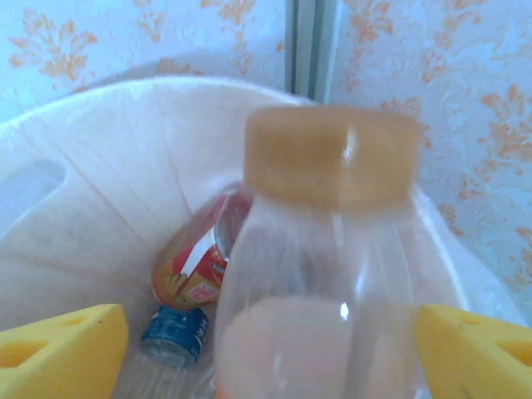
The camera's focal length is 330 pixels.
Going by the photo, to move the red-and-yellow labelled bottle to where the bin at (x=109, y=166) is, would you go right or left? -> Left.
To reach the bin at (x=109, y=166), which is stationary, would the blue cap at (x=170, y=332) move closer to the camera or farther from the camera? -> Closer.
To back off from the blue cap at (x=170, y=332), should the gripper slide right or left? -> Right.
